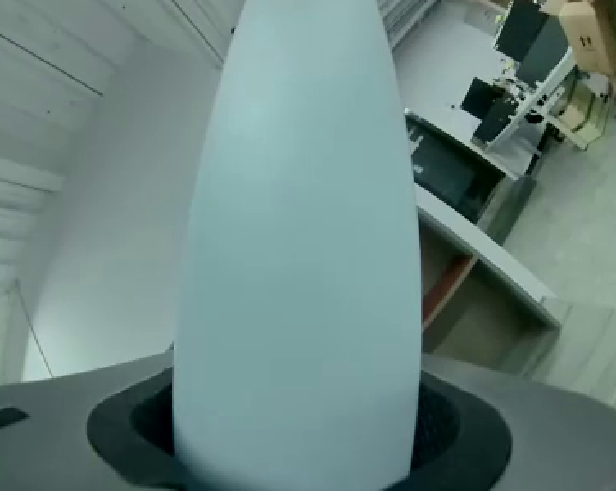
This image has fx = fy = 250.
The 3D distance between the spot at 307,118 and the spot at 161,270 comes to 91.8 centimetres.
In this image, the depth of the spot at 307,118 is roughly 8.6 centimetres.
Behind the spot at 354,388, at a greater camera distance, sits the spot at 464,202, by 298.4 centimetres.
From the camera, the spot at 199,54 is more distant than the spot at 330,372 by 132.8 centimetres.
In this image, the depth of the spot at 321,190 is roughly 8.2 centimetres.
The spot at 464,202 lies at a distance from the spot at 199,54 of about 346.9 centimetres.
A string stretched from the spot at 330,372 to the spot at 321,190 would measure 5.9 centimetres.
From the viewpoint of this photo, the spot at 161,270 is 81.9 centimetres away.
